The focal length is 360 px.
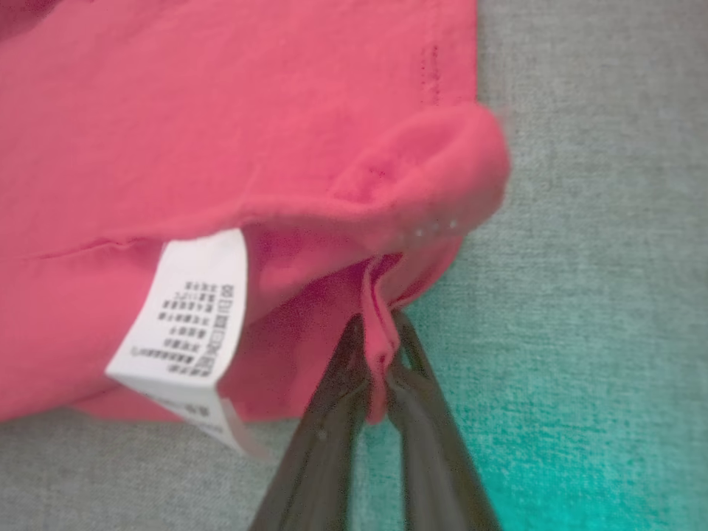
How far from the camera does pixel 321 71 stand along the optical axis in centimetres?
13.0

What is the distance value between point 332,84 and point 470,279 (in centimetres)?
8.0

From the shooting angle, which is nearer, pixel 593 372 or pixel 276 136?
pixel 593 372

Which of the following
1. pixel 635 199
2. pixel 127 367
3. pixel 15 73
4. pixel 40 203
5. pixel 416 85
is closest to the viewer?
pixel 127 367

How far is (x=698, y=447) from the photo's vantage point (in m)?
0.073

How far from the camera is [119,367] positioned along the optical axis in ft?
0.236

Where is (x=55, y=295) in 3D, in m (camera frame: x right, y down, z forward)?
(-0.095, 0.010, 0.118)

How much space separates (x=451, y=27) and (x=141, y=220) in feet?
0.393

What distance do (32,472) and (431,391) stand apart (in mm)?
128

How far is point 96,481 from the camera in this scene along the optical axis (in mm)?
103

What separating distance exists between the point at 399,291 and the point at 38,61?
0.202 meters

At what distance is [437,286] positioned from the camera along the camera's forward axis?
9.8cm

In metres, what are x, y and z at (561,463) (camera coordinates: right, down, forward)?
(0.049, 0.046, 0.078)

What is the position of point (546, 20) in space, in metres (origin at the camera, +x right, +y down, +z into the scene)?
(0.064, -0.082, 0.121)

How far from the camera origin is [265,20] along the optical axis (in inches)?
5.75

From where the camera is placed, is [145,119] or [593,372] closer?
[593,372]

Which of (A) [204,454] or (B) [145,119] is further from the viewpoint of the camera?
(B) [145,119]

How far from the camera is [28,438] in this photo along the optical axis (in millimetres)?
113

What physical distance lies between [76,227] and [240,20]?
3.92 inches

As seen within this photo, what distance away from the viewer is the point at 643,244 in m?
0.089

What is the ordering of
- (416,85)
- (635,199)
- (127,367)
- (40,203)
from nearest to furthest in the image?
(127,367), (635,199), (416,85), (40,203)

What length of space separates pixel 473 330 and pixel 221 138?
104 mm

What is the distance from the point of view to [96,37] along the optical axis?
16.8cm
